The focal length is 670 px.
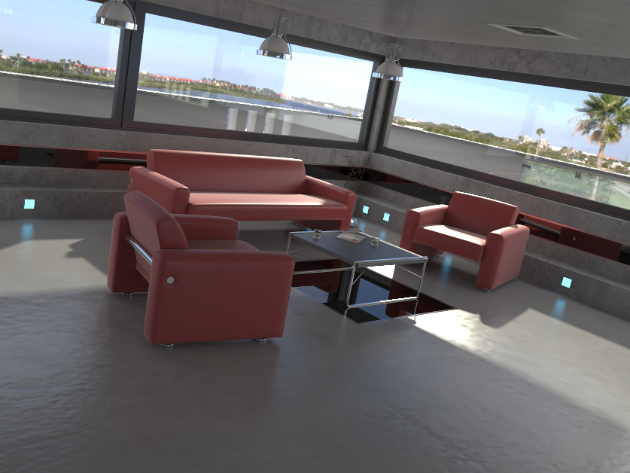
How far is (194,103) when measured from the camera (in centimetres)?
848

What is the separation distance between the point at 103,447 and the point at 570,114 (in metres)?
7.13

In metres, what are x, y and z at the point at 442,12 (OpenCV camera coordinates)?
(1.06, -1.87, 5.60)

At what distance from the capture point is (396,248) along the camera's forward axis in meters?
6.82

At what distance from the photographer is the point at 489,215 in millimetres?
8083

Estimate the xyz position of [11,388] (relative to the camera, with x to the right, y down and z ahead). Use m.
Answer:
(-1.69, 0.84, 3.65)

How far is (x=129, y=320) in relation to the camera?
15.9 ft

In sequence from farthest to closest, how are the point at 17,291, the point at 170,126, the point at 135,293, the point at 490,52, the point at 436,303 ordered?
the point at 490,52 → the point at 170,126 → the point at 436,303 → the point at 135,293 → the point at 17,291

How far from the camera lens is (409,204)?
33.1 feet

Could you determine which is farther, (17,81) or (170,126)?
(170,126)

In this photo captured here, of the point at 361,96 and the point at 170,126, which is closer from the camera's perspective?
the point at 170,126

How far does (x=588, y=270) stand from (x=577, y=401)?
3.45 metres

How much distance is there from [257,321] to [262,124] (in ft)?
16.4

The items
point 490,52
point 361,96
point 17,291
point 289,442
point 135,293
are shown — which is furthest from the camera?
point 361,96

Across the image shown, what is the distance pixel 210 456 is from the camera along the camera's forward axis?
133 inches

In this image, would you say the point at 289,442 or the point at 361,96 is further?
the point at 361,96

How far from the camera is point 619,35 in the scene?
5.22 meters

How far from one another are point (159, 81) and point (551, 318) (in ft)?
17.1

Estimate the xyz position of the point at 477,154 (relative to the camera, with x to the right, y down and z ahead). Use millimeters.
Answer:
(2270, -1143, 9430)

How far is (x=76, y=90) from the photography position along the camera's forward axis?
24.4ft

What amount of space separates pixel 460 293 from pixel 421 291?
1.60 feet

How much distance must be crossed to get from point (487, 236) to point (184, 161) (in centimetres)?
347

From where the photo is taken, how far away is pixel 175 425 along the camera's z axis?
3603 millimetres
